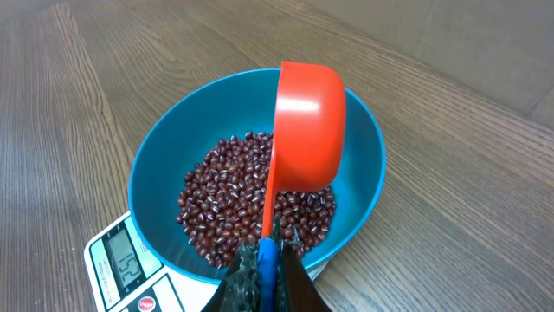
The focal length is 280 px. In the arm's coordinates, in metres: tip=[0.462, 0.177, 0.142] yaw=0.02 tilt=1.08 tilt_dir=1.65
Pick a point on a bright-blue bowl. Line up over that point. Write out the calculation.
Bright-blue bowl: at (228, 108)
Where the gripper would land: (274, 258)
Gap right in the image ≈ -0.050 m
Gap up in the image ≈ 0.153 m
Image right, in the arm's axes = (cos(yaw), sin(yaw)) = (cos(0.02), sin(0.02)) = (1.000, 0.020)
Image up, in the arm's axes = (-sin(yaw), cos(yaw)) = (-0.020, 1.000)
Move = gap right * image right + gap up * image up = -0.050 * (1.000, 0.020) + 0.153 * (-0.020, 1.000) = (-0.053, 0.152) m
New position = tip + move = (0.462, 0.177) + (-0.053, 0.152) = (0.409, 0.329) m
Distance to move = sqrt((-0.053)^2 + 0.152^2) = 0.161 m
Lined up already (within 0.02 m)? 0.161 >= 0.02, so no
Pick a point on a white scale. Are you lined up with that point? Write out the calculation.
White scale: at (137, 285)
Where the gripper would land: (274, 258)
Gap right in the image ≈ -0.126 m
Gap up in the image ≈ 0.021 m (measured parallel to the ground, though from here the point appears below the landing spot)
Image right, in the arm's axes = (cos(yaw), sin(yaw)) = (cos(0.02), sin(0.02)) = (1.000, 0.020)
Image up, in the arm's axes = (-sin(yaw), cos(yaw)) = (-0.020, 1.000)
Move = gap right * image right + gap up * image up = -0.126 * (1.000, 0.020) + 0.021 * (-0.020, 1.000) = (-0.126, 0.018) m
New position = tip + move = (0.462, 0.177) + (-0.126, 0.018) = (0.336, 0.195) m
Distance to move = sqrt((-0.126)^2 + 0.018^2) = 0.127 m
Lined up (within 0.02 m)? 0.127 >= 0.02, so no
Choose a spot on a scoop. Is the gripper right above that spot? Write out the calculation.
Scoop: at (310, 105)
Where the gripper would land: (274, 258)
Gap right in the image ≈ 0.016 m
Gap up in the image ≈ 0.055 m
Image right, in the arm's axes = (cos(yaw), sin(yaw)) = (cos(0.02), sin(0.02)) = (1.000, 0.020)
Image up, in the arm's axes = (-sin(yaw), cos(yaw)) = (-0.020, 1.000)
Move = gap right * image right + gap up * image up = 0.016 * (1.000, 0.020) + 0.055 * (-0.020, 1.000) = (0.015, 0.055) m
New position = tip + move = (0.462, 0.177) + (0.015, 0.055) = (0.477, 0.232) m
Distance to move = sqrt(0.015^2 + 0.055^2) = 0.057 m
Lined up (within 0.02 m)? 0.057 >= 0.02, so no
